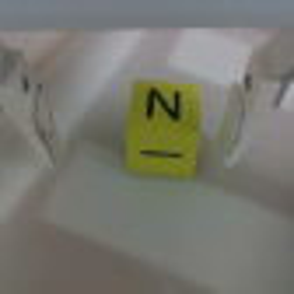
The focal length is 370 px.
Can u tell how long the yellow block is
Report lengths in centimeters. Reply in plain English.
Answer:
In real life, the yellow block is about 4.4cm long.
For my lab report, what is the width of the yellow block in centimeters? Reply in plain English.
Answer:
The estimated width of the yellow block is 3.1cm.
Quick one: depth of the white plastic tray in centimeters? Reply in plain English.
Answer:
The camera sees the white plastic tray at a depth of 16.9cm.
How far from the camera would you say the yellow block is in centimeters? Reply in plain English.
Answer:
The z-distance from the camera to the yellow block is 16.2cm.
